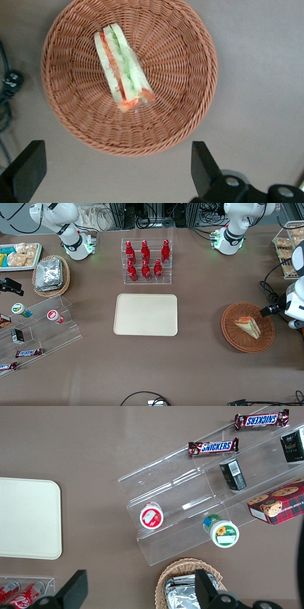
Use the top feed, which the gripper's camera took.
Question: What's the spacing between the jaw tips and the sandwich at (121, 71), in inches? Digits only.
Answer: 7.9

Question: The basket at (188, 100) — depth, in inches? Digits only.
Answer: 17.1

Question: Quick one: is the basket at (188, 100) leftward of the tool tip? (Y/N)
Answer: N.

